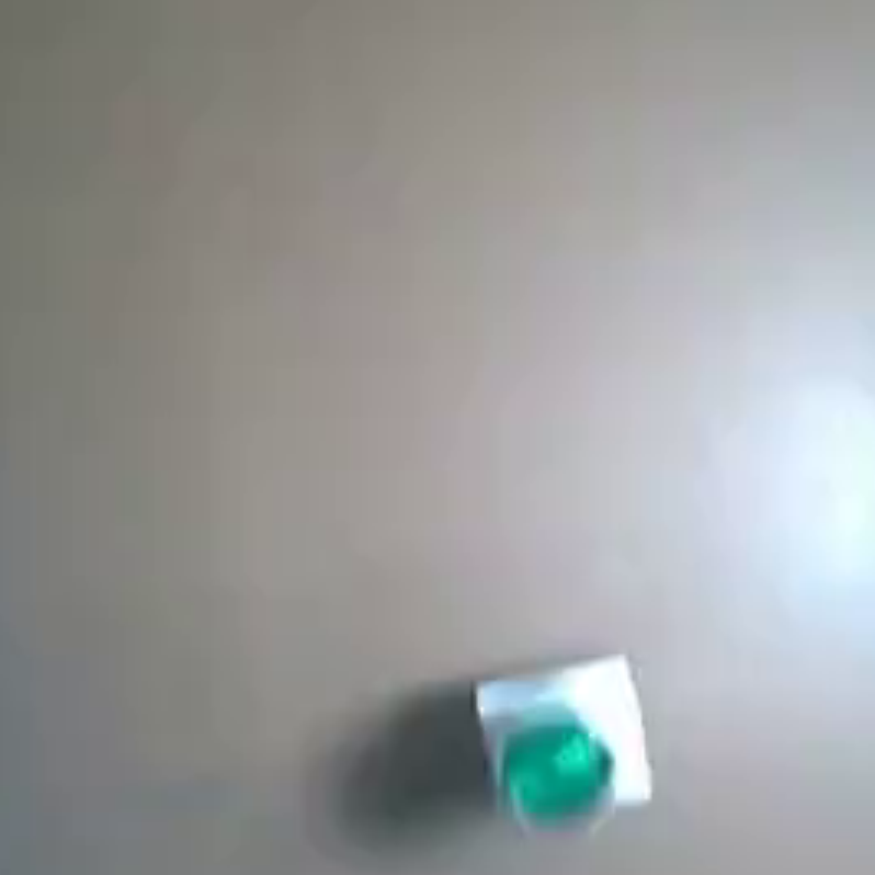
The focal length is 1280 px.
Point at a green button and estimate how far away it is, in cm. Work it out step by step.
Location: (554, 764)
Opposite edges: (504, 771), (613, 771)
Size in the image = 613 − 504 = 109 px
Real size ≈ 2.3 cm
Depth = focal length × real size ÷ size in the image = 1280 × 2.3 ÷ 109 = 27.0 cm
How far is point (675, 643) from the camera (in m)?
0.34
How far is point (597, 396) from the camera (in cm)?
33.5
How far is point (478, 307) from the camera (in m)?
0.33
